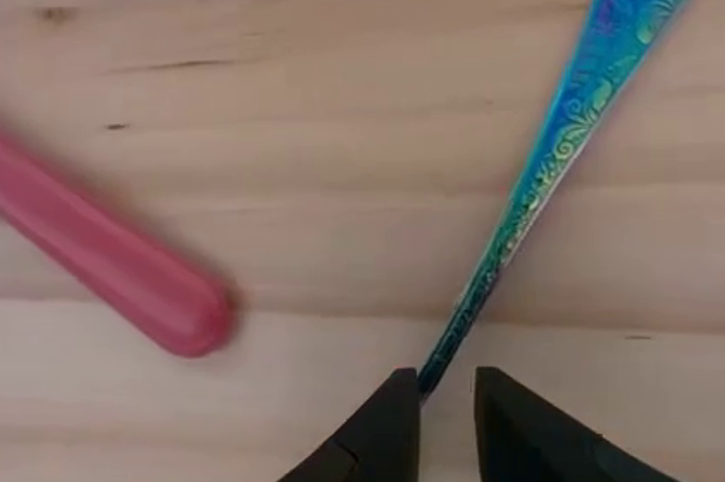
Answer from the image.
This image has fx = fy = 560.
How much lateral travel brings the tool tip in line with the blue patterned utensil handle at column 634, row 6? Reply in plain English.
The lateral move that lines the hand up with the blue patterned utensil handle at column 634, row 6 is 1.3 in right.
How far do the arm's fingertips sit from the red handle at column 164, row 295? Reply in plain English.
The distance separating the red handle at column 164, row 295 from the fingertips is 2.7 in.
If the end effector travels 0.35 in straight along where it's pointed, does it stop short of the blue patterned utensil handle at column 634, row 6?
yep
